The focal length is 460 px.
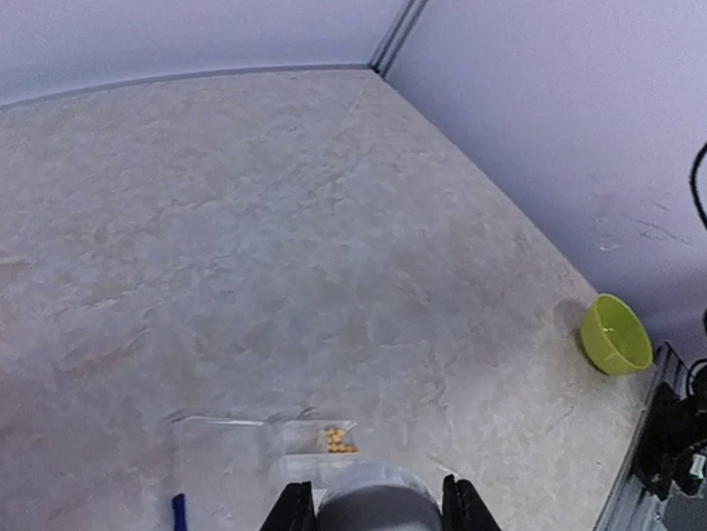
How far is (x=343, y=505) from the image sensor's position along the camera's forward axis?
86 mm

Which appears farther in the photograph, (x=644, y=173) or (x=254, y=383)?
(x=644, y=173)

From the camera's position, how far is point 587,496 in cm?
37.8

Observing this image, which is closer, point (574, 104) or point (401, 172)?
point (401, 172)

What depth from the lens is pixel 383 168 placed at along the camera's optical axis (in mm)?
588

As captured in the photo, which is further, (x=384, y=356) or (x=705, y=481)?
(x=705, y=481)

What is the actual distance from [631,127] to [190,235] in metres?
0.63

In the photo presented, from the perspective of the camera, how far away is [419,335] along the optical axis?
16.86 inches

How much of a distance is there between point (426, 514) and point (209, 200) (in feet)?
1.28

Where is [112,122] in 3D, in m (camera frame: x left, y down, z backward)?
(0.264, -0.156, -0.438)

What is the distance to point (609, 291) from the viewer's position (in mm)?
694

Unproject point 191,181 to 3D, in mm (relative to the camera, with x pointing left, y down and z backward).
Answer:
(162, -84, -433)

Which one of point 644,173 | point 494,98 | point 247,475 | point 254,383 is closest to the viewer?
point 247,475

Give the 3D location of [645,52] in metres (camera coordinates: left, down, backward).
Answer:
(-0.430, -0.321, -0.535)

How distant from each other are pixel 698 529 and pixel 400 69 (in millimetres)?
917

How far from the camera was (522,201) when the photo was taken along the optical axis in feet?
2.51

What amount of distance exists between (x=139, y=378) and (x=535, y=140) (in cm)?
68.2

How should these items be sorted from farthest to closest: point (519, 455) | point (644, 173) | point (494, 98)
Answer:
point (494, 98) > point (644, 173) > point (519, 455)

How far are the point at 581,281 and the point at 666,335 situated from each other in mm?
204

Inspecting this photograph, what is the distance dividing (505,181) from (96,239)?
659mm

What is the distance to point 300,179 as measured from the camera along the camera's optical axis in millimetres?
501

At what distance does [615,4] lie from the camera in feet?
1.76

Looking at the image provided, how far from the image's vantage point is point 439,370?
40.9 cm
